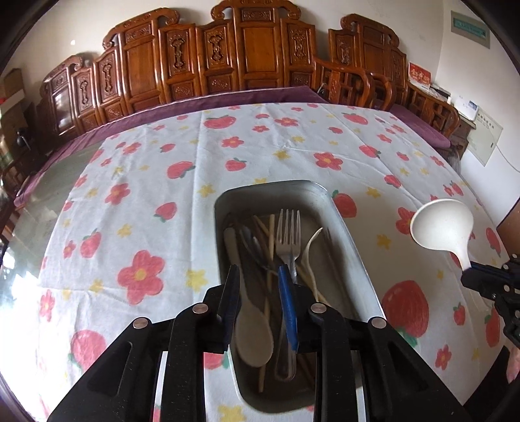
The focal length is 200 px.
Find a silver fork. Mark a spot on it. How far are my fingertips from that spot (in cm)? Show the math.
Where the fingertips would meet: pixel (259, 272), depth ≈ 13.1 cm
Silver fork: pixel (288, 243), depth ≈ 21.8 cm
Ahead = object depth - fingertip depth = 21.8 - 13.1 = 8.7 cm
Right of the fingertips ≈ 3.1 cm
Down from the fingertips ≈ -0.9 cm
Straight-line distance = √(ahead² + right² + down²) = √(8.7² + 3.1² + (-0.9)²) = 9.3 cm
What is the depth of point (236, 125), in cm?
41.9
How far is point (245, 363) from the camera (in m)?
0.13
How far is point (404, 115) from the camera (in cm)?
81.9
